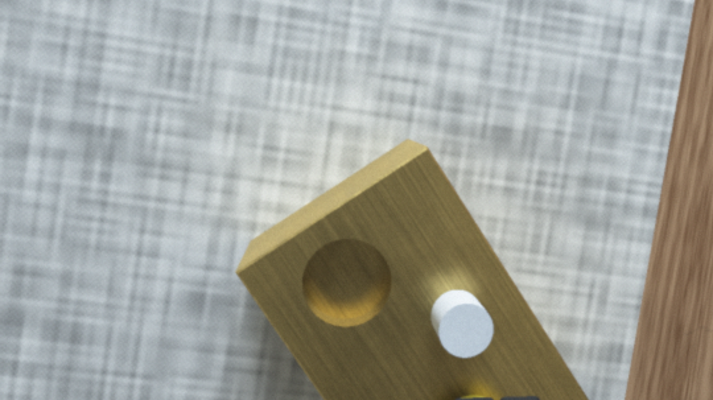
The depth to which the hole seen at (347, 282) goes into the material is 0.7 centimetres.
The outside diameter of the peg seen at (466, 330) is 1.2 centimetres.
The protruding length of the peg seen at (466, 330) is 1.2 centimetres.
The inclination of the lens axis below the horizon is 82°.
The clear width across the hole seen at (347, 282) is 2.0 centimetres.
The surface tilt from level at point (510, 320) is 0°.
